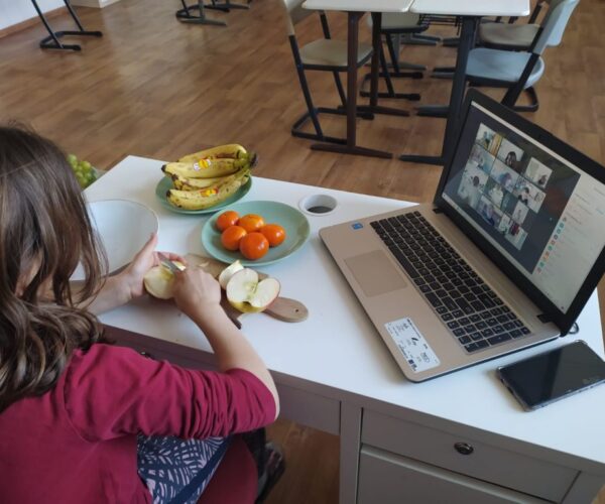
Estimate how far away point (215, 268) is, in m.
0.833
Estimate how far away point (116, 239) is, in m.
1.047
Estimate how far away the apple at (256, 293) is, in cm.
83.6
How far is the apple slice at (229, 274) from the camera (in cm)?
87.6
